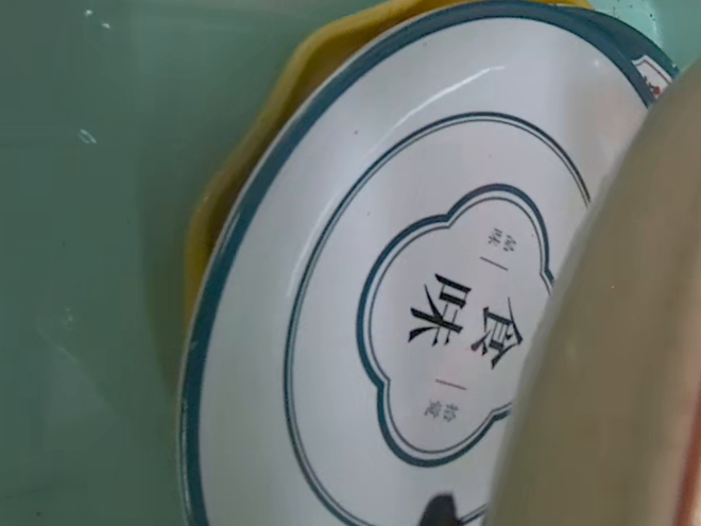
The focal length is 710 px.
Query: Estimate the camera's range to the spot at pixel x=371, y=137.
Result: About 18 centimeters.
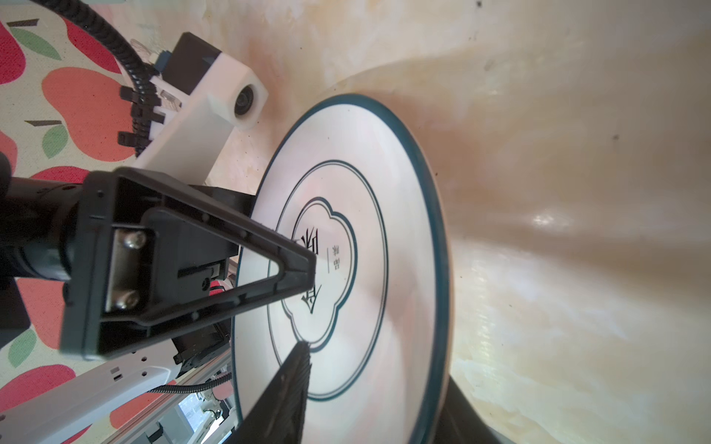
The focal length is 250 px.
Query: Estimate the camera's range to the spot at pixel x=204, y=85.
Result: About 14 centimeters.
